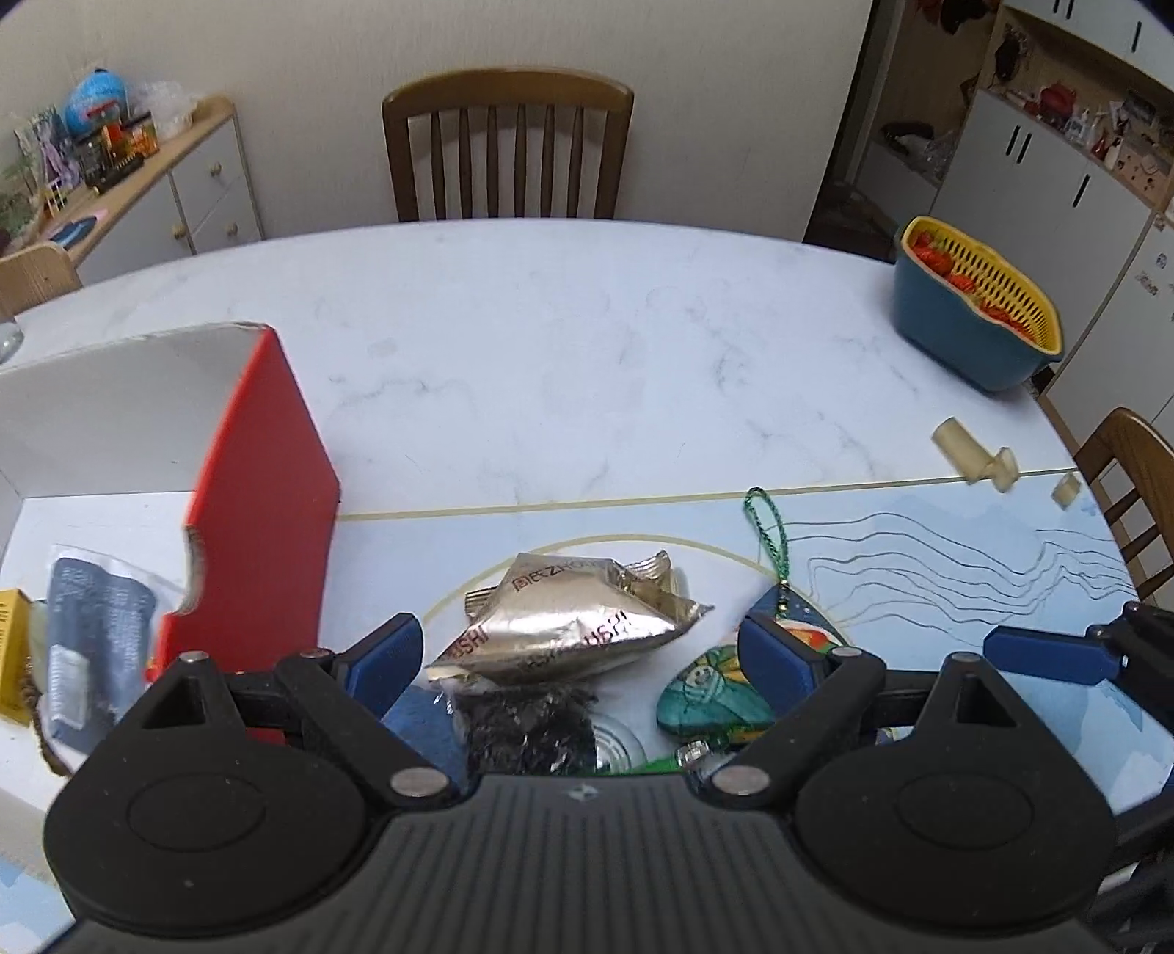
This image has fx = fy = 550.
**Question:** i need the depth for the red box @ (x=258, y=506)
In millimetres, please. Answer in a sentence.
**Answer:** From the lens, the red box @ (x=258, y=506) is about 177mm away.

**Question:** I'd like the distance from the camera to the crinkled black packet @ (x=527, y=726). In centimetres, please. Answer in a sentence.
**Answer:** The range from the camera to the crinkled black packet @ (x=527, y=726) is 17.4cm.

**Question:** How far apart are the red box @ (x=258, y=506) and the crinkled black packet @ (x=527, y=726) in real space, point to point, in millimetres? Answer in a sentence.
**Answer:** In the real scene, the red box @ (x=258, y=506) and the crinkled black packet @ (x=527, y=726) are separated by 125mm, point to point.

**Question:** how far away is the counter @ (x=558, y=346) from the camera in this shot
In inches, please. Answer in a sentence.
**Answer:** The estimated depth of the counter @ (x=558, y=346) from the camera is 13.8in.

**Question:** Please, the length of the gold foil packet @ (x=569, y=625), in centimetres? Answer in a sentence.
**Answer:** The real-world length of the gold foil packet @ (x=569, y=625) comes to approximately 8.2cm.

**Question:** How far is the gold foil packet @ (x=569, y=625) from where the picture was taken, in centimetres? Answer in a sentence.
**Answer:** The distance from the camera to the gold foil packet @ (x=569, y=625) is 18.1cm.

